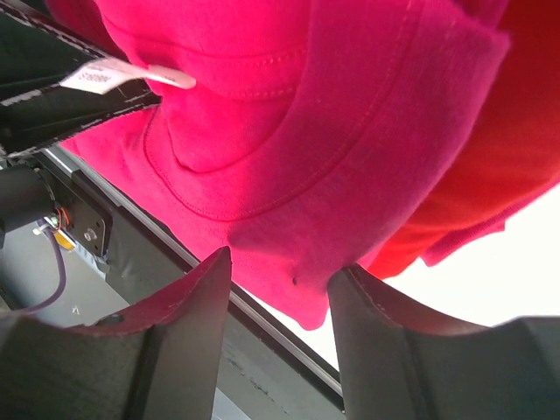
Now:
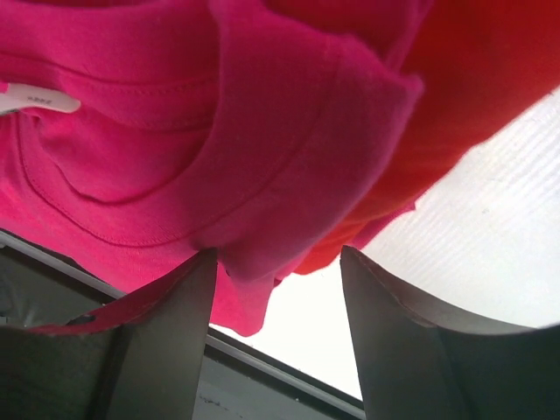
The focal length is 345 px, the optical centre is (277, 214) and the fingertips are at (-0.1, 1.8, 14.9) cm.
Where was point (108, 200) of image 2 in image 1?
[200, 170]
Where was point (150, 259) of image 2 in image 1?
[226, 234]
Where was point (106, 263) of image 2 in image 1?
[191, 234]
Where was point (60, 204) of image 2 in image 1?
[165, 174]
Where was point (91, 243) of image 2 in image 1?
[182, 213]
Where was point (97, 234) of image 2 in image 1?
[187, 203]
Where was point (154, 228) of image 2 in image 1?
[233, 202]
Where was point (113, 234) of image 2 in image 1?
[199, 204]
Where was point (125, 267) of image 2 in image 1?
[206, 240]
